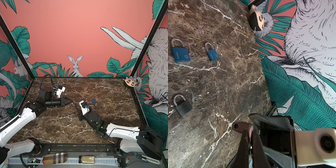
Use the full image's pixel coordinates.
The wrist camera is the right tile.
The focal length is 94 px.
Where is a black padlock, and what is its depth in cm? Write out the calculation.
Position in the image: (182, 106)
Edge pixels: (175, 96), (187, 112)
Span in the image = sqrt((187 - 175)**2 + (112 - 96)**2) = 20 px
Physical span ~ 5.2 cm
Distance from the camera = focal length * physical span / span in the image = 94 * 5.2 / 20 = 24.4 cm
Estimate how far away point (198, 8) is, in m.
0.347
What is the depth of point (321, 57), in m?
0.574
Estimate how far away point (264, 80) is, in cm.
70.0
